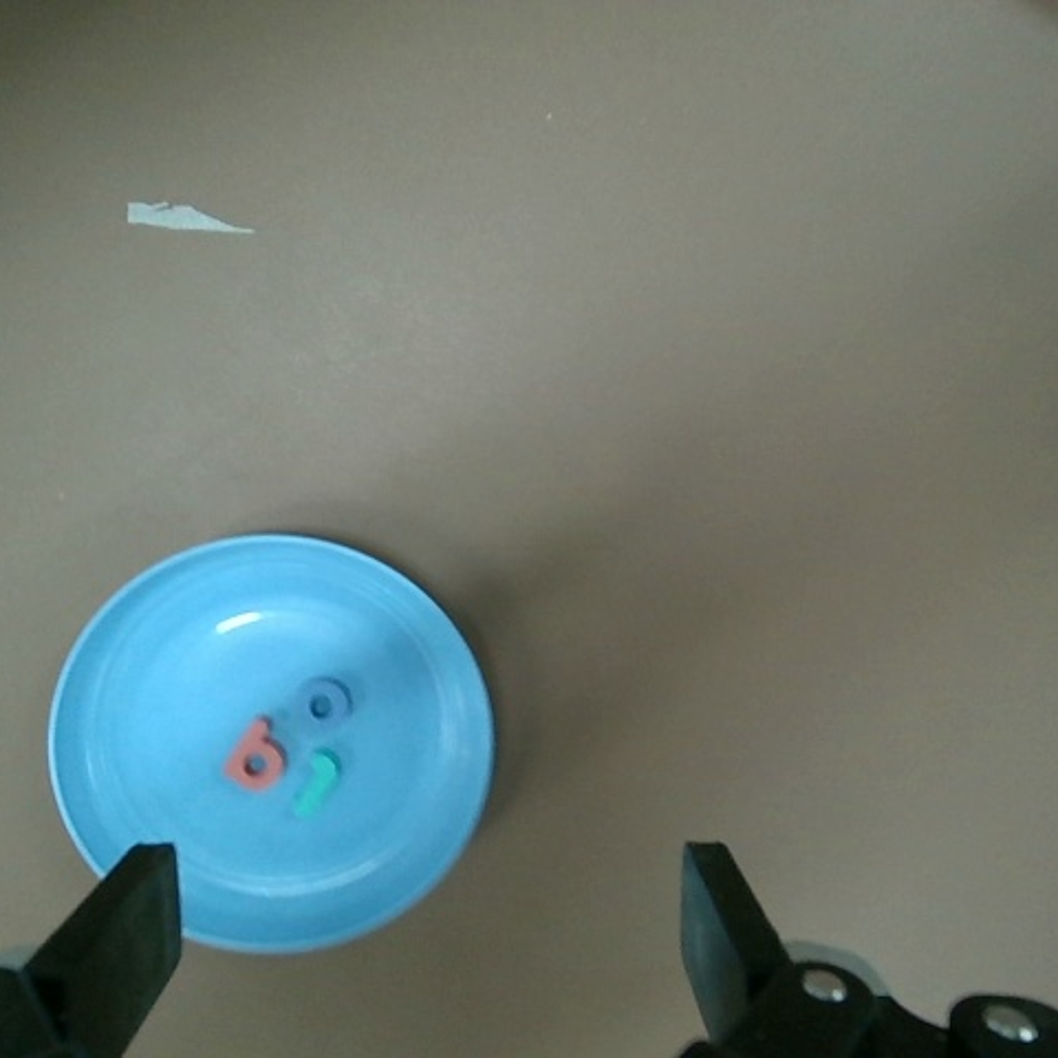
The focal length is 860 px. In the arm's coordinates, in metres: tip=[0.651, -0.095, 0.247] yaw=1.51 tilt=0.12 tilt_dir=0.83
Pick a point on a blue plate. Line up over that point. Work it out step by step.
Blue plate: at (272, 706)
Spot straight below the gripper: (419, 598)
Error right in the image ≈ -0.071 m
Error up in the image ≈ -0.052 m
Image right, in the arm's axes = (cos(yaw), sin(yaw)) = (cos(1.51), sin(1.51)) = (0.061, 0.998)
Image up, in the arm's axes = (-sin(yaw), cos(yaw)) = (-0.998, 0.061)
Move = error right × image right + error up × image up = -0.071 × (0.061, 0.998) + (-0.052) × (-0.998, 0.061) = (0.048, -0.074) m
Target = tip + move = (0.651, -0.095) + (0.048, -0.074) = (0.699, -0.169) m
Distance to move = √(0.048² + (-0.074)²) = 0.088 m
Lined up before the move (within 0.02 m)? 0.088 ≥ 0.02, so no
